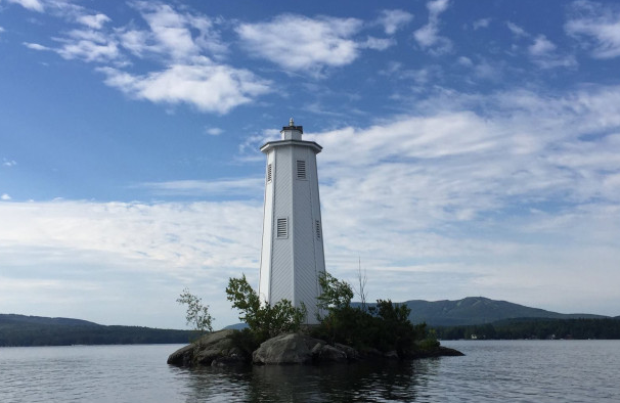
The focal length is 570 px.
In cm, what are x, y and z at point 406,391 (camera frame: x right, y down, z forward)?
(479, 941, 2817)

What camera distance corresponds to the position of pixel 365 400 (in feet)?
79.8

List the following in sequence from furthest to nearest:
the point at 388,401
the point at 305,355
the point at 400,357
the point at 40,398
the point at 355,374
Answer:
1. the point at 400,357
2. the point at 305,355
3. the point at 355,374
4. the point at 40,398
5. the point at 388,401

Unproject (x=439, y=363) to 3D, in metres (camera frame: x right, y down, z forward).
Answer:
(11.78, 14.78, 51.84)

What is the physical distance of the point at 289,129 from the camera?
5660cm

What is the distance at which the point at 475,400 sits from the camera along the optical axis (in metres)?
24.3

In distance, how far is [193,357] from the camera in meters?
56.0

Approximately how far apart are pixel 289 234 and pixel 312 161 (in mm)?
8048

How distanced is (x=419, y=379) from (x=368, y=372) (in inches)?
241

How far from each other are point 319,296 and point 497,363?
17602 millimetres

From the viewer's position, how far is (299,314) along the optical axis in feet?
170

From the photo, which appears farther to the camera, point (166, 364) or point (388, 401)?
point (166, 364)

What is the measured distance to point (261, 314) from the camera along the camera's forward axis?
51.9 meters

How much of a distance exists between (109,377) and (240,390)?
1788 centimetres

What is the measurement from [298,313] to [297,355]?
4.56 metres

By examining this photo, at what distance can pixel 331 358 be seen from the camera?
1976 inches

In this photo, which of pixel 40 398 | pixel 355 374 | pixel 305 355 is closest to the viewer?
pixel 40 398

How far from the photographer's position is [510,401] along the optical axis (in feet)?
78.5

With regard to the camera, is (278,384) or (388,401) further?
(278,384)

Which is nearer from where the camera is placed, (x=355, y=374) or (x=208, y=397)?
(x=208, y=397)

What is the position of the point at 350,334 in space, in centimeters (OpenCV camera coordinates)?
(389, 1287, 5492)

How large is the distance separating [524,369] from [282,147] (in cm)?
2893

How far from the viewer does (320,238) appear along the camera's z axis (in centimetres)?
5474
